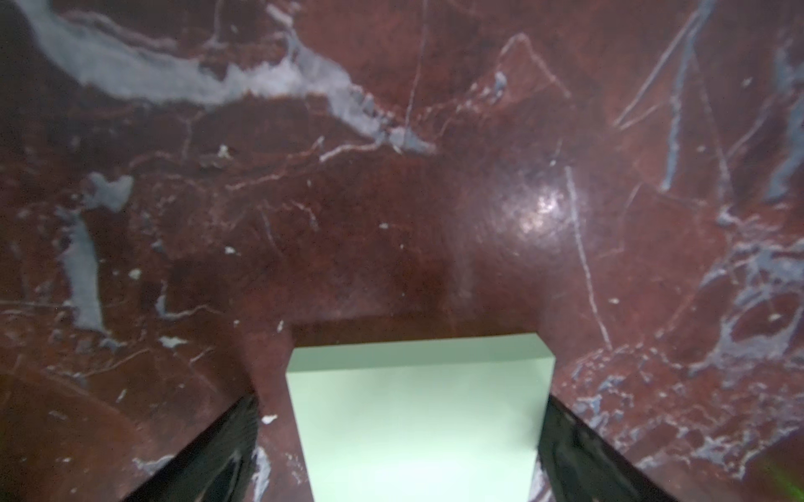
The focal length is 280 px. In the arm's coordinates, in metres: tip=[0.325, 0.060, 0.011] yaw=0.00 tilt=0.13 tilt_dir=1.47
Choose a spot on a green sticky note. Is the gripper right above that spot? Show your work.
Green sticky note: at (420, 419)
Going straight down, the gripper lands at: (396, 407)
Offset right in the image ≈ 0.007 m
Offset up in the image ≈ 0.004 m
Image right, in the arm's axes = (cos(yaw), sin(yaw)) = (cos(0.00), sin(0.00)) = (1.000, 0.000)
Image up, in the arm's axes = (-sin(yaw), cos(yaw)) = (0.000, 1.000)
Move = offset right * image right + offset up * image up = 0.007 * (1.000, 0.000) + 0.004 * (0.000, 1.000) = (0.007, 0.004) m
Goal = tip + move = (0.325, 0.060) + (0.007, 0.004) = (0.332, 0.064) m
Distance to move = sqrt(0.007^2 + 0.004^2) = 0.008 m
Lined up (within 0.02 m)? 0.008 < 0.02, so yes
